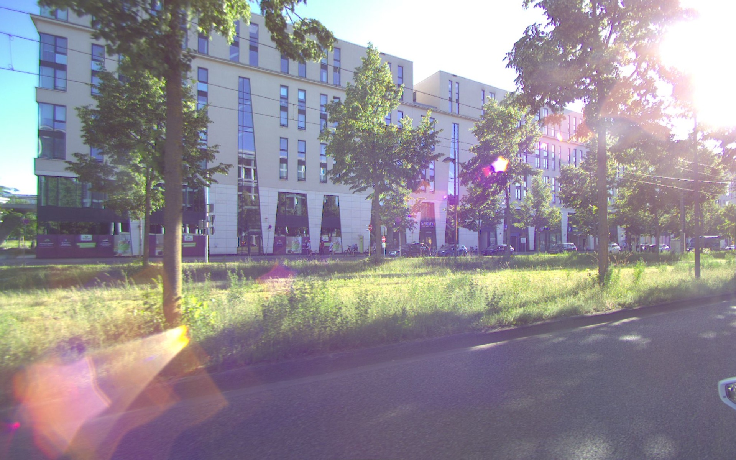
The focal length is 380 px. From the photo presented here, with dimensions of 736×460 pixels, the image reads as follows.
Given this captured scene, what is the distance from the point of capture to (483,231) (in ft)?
196

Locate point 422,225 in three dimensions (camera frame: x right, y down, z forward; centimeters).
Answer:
(724, -97, 5281)

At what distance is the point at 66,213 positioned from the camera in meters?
32.7

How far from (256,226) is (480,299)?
3707 centimetres

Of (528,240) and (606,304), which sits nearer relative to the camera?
(606,304)

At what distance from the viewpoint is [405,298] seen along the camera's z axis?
698 cm

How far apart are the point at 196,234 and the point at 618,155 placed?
3644 centimetres

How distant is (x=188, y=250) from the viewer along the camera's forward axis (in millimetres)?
37552

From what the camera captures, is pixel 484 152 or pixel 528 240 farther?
pixel 528 240

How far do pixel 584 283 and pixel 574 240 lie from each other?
7664 centimetres

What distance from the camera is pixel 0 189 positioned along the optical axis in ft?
150

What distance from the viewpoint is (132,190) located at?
24.0m

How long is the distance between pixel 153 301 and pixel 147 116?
437cm

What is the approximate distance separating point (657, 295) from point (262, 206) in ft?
123

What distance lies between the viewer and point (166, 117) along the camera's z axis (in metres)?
4.47

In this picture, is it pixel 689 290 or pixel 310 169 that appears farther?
pixel 310 169

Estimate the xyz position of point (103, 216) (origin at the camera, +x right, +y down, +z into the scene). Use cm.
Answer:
(-2407, -141, 3400)

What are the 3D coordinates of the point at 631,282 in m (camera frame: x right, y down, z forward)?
(6.52, 1.20, 9.42)

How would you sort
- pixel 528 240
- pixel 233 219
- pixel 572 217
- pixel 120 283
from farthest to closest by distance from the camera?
pixel 528 240 → pixel 572 217 → pixel 233 219 → pixel 120 283

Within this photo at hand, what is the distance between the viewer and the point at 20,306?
6.84m

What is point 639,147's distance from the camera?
10.5 metres

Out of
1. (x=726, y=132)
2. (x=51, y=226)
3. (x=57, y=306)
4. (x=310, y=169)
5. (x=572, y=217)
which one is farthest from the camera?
(x=572, y=217)

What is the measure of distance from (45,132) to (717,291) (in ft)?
144
